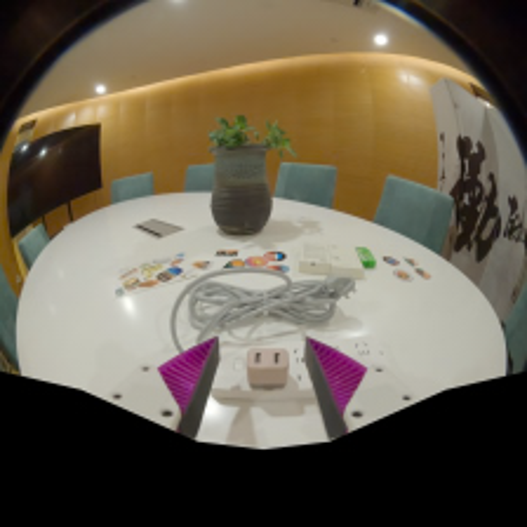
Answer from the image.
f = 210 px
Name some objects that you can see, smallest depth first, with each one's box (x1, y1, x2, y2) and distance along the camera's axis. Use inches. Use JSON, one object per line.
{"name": "gray coiled cable", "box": [169, 268, 355, 353], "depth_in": 13.4}
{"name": "white power strip", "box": [299, 242, 365, 280], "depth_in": 17.6}
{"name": "green object", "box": [355, 247, 376, 268], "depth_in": 18.3}
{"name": "green object", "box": [209, 115, 296, 158], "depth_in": 19.1}
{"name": "colorful sticker", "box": [245, 256, 268, 268], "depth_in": 19.5}
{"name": "dark ceramic vase", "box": [212, 146, 273, 235], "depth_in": 22.2}
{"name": "gray notebook", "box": [136, 219, 184, 238], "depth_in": 28.4}
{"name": "teal chair", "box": [374, 176, 454, 254], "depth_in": 33.6}
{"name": "teal chair", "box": [275, 162, 336, 207], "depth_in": 53.6}
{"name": "teal chair", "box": [111, 172, 153, 205], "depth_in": 60.7}
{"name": "teal chair", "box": [184, 162, 214, 193], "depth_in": 66.3}

